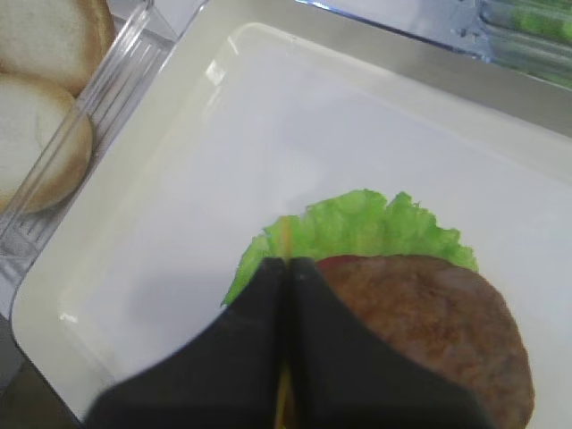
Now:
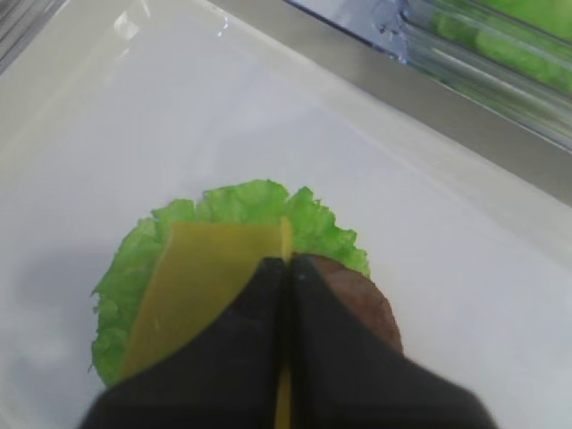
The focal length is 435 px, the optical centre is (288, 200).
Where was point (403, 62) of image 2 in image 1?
[486, 60]
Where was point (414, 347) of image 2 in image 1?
[532, 340]
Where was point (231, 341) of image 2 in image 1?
on the gripper
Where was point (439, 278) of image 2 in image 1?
[551, 269]
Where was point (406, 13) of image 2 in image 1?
[486, 15]
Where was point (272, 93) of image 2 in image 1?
[357, 108]
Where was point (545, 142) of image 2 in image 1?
out of view
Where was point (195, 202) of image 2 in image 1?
[300, 217]
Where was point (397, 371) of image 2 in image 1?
on the gripper
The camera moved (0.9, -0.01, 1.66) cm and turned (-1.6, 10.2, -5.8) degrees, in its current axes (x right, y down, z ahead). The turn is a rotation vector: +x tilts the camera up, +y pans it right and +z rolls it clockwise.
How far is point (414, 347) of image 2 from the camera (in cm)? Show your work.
Same point in image 1: (532, 340)
Lens distortion: small
With the camera's turn undone = (532, 340) rotated by (1.6, -10.2, 5.8) degrees = (424, 335)
Disparity in y = 335 - 347 = -12 px
Pixels from centre = 335 - 200 = 135 px
Depth = (focal length * move down - pixels from centre * move ahead) / disparity = (435 * (-0.01) - 135 * 1.66) / (-12) = (-4.35 - 224.1) / (-12) = -228.45 / (-12) = 19.0 cm
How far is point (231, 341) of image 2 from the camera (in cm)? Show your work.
Same point in image 1: it moves with the camera, so can't triangulate
Depth by eye: about 7.4 cm
